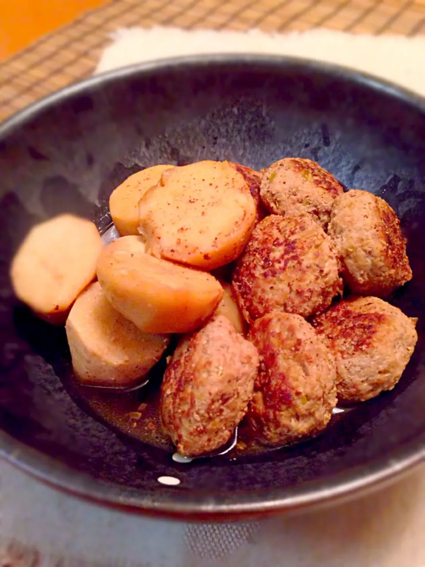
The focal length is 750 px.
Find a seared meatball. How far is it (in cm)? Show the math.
Pixel: (208, 386)
Opposite edges: (185, 453), (229, 322)
Size in the image = sqrt((229 - 185)^2 + (453 - 322)^2) = 138 px
Actual size ≈ 5.2 cm
Depth = focal length * actual size / size in the image = 750 * 5.2 / 138 = 28.3 cm
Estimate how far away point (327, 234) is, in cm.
32.0
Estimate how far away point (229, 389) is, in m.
0.279
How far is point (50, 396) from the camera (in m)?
0.309
